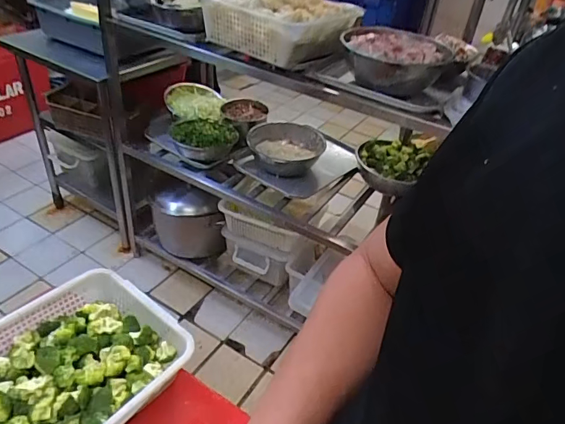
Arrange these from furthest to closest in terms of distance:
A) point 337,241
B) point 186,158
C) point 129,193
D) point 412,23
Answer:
point 412,23 → point 129,193 → point 186,158 → point 337,241

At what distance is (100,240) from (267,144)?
91.9cm

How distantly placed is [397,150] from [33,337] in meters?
1.124

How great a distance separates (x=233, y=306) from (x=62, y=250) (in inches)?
28.83

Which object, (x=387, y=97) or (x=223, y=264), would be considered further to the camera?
(x=223, y=264)

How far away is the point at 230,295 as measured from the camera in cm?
174.0

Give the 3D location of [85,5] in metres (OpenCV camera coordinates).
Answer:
(-0.595, -0.623, 1.358)

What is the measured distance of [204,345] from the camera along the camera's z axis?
1606mm

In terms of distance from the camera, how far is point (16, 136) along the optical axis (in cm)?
223.2

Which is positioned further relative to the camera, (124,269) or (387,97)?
(124,269)

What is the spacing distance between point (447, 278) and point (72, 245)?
1.812m

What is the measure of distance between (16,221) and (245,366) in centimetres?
117.6

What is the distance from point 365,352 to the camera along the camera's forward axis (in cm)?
40.6

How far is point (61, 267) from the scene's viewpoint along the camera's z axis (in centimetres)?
179.4

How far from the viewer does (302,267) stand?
1.664m

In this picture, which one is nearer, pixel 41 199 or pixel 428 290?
pixel 428 290

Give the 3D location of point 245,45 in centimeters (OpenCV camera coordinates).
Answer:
(-8.7, -38.9, 105.0)

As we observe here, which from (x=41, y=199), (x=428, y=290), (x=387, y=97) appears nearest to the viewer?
(x=428, y=290)

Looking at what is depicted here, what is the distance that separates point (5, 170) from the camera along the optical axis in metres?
2.095

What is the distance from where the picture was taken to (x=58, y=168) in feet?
6.145

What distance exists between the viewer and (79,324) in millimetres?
923

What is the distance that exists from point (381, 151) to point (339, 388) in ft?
3.788

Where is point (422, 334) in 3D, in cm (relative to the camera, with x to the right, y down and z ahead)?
(10.9, 9.5, 35.0)
